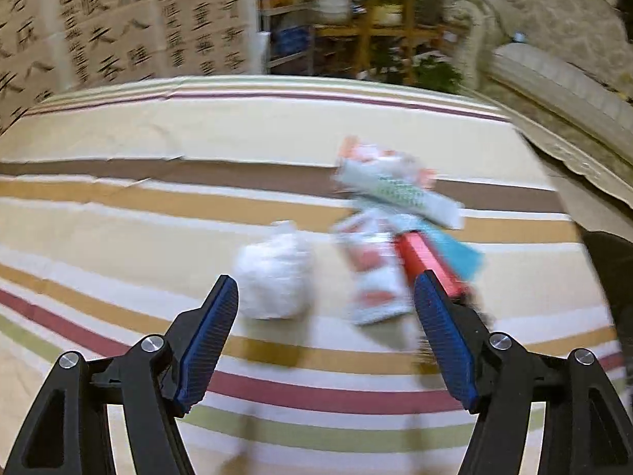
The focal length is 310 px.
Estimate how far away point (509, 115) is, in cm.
135.1
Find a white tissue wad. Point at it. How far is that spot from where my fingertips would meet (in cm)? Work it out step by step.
Where the fingertips would meet: pixel (324, 282), depth ≈ 13.1 cm
White tissue wad: pixel (271, 271), depth ≈ 13.9 cm
Ahead = object depth - fingertip depth = 13.9 - 13.1 = 0.8 cm
Right of the fingertips ≈ -2.4 cm
Down from the fingertips ≈ -0.3 cm
Total distance = √(ahead² + right² + down²) = √(0.8² + (-2.4)² + (-0.3)²) = 2.5 cm
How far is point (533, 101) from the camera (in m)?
1.217
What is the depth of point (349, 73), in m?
1.237
